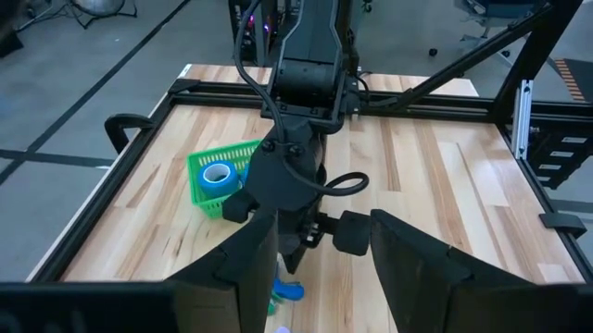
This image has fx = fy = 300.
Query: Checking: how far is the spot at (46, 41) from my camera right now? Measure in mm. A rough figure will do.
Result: 2918 millimeters.
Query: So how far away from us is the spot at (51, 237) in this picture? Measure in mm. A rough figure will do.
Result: 1420 millimeters.
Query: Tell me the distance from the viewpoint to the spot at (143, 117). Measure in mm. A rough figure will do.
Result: 605 millimeters.
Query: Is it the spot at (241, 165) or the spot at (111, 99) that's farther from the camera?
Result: The spot at (111, 99).
